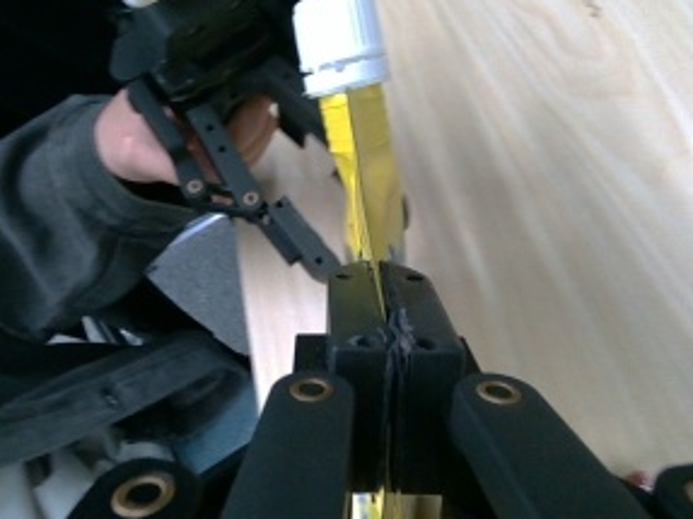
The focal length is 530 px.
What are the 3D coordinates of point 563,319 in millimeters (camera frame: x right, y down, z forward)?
(100, 28, 246)

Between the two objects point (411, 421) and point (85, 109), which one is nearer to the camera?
point (411, 421)

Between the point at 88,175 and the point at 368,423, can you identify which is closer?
the point at 368,423

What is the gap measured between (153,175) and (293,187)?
111mm

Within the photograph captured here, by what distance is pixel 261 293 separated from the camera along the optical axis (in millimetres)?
346

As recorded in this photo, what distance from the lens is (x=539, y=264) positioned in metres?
0.261

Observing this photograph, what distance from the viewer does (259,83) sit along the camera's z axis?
0.754 feet

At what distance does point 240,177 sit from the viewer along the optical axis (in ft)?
0.694

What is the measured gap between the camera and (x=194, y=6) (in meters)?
0.193

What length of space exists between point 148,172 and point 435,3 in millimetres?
227

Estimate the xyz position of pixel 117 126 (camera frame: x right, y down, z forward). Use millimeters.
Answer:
(-128, -74, 287)

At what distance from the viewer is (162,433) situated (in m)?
0.451

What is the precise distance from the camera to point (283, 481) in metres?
0.055

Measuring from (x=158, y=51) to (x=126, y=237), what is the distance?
19.1 cm

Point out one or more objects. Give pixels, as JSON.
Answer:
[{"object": "white cap", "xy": [341, 22]}]

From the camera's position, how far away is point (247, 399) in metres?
0.423

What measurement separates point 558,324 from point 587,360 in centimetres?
2.0

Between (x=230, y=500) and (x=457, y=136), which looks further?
(x=457, y=136)
